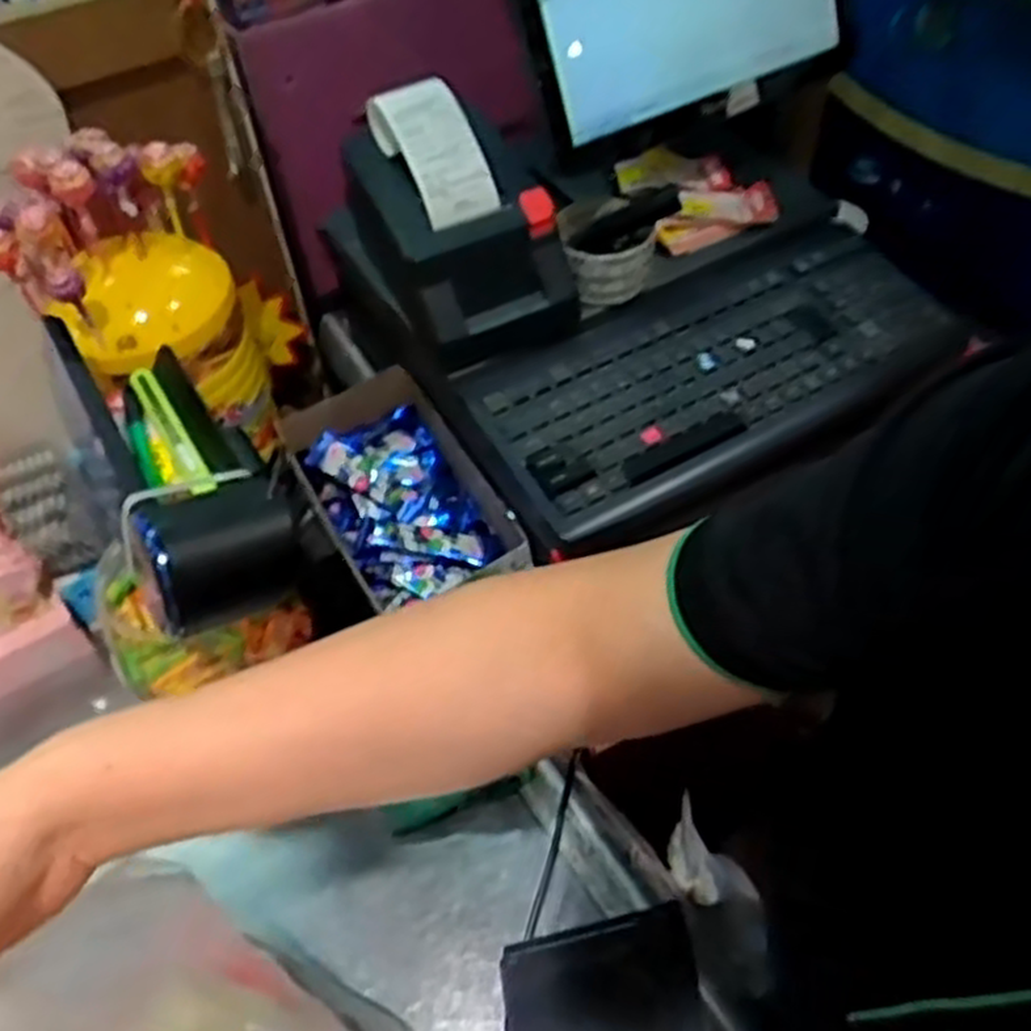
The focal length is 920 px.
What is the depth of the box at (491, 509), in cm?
76.4
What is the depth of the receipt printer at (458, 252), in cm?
71.5
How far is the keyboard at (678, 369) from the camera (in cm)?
72.8
